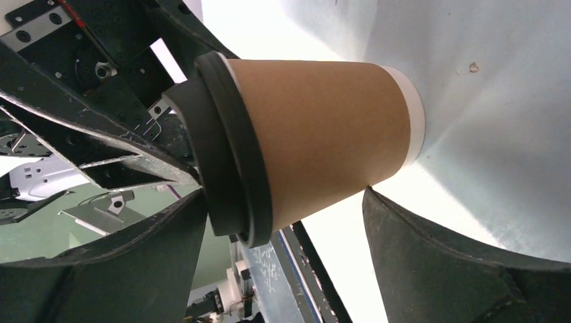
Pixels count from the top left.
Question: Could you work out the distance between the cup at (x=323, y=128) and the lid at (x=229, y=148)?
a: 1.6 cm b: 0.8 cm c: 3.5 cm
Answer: c

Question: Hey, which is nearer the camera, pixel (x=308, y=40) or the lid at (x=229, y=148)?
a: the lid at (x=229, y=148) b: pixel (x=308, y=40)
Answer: a

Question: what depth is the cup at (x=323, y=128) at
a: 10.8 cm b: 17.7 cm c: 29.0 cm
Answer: a

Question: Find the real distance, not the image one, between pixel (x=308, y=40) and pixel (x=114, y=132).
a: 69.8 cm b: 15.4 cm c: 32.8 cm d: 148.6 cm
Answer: b

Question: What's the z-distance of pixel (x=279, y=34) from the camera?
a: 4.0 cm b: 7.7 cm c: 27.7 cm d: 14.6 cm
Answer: c

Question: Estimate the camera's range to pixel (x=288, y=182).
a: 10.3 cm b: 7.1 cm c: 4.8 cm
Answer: a

